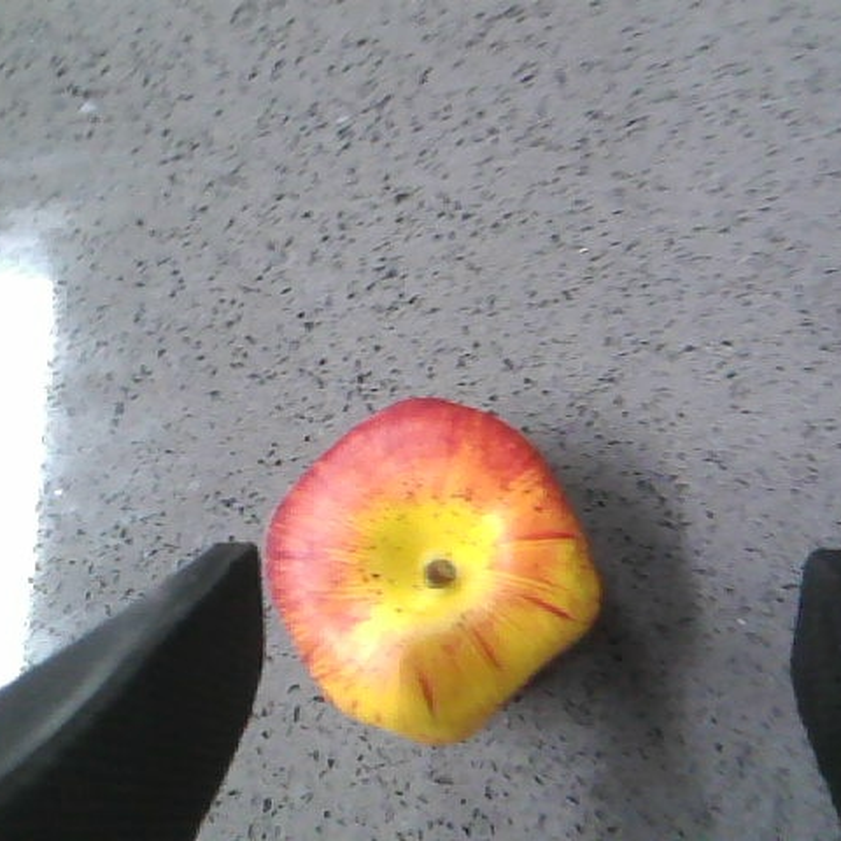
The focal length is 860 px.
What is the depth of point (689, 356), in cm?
25.1
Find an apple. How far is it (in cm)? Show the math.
Location: (430, 570)
Opposite edges: (311, 671), (543, 463)
Apparent span = sqrt((543 - 311)^2 + (671 - 463)^2) = 312 px
Real span: about 6.1 cm
Distance from the camera = focal length * real span / apparent span = 860 * 6.1 / 312 = 16.8 cm
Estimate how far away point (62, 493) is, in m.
0.232
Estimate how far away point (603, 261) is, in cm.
25.5
